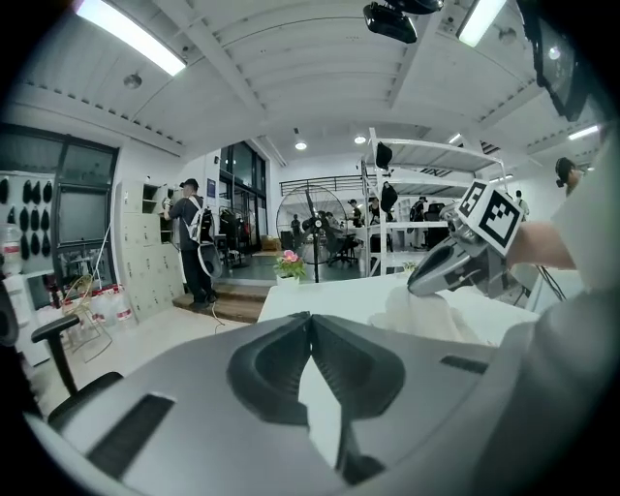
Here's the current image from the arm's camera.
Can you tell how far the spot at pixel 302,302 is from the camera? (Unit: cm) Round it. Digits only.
45
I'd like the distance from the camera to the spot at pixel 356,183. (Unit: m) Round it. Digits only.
6.89
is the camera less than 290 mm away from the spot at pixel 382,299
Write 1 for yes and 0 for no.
0
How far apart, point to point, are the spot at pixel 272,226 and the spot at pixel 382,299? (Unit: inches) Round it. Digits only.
267
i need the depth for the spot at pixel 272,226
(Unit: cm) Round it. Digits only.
683
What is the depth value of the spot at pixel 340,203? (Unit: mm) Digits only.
1511
